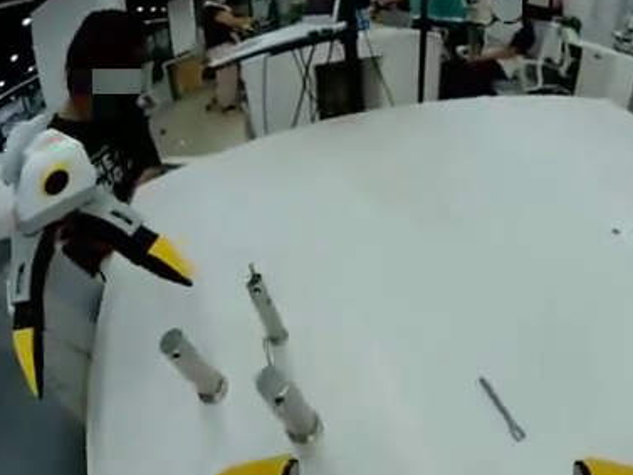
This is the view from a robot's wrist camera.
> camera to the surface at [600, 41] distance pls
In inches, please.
124.6in
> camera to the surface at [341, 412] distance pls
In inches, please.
8.4in
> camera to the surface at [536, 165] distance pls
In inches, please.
16.9in
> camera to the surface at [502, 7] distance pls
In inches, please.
73.7in
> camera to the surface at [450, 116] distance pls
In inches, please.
23.6in
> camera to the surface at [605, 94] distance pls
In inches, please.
85.7in
